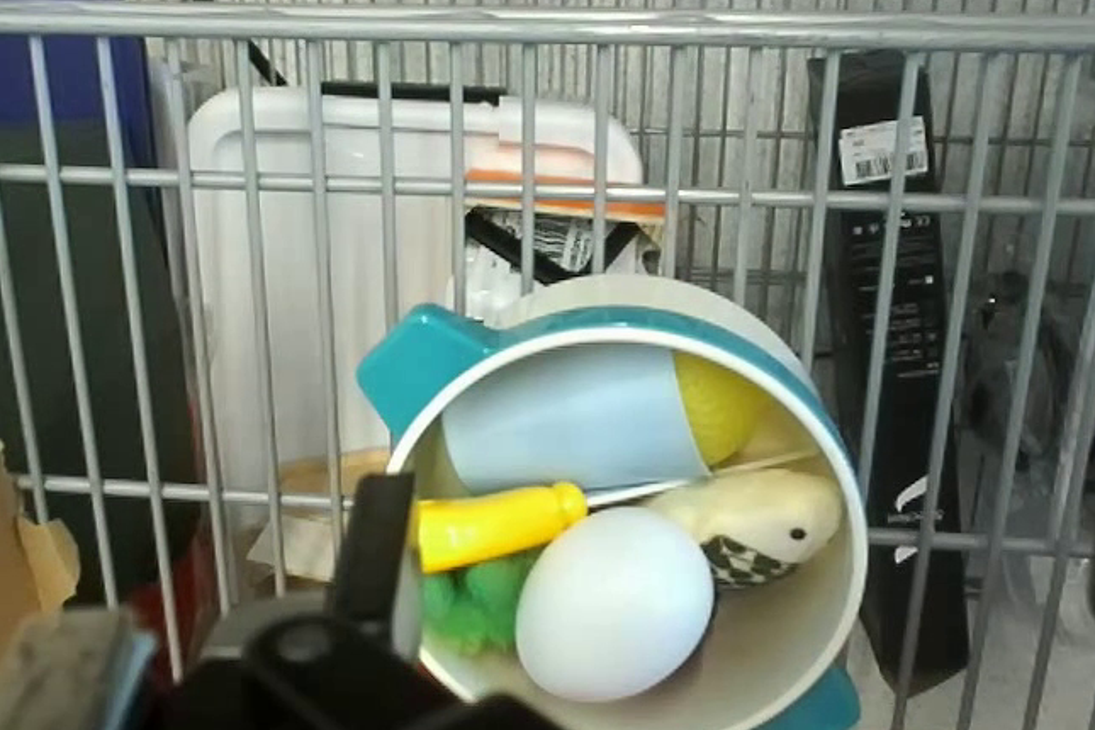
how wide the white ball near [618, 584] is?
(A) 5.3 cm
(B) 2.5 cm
A
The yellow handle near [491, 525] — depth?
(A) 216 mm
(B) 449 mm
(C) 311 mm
C
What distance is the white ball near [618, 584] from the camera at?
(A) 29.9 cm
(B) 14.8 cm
A
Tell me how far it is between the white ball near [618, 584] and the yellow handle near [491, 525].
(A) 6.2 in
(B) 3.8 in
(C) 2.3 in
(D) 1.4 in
D
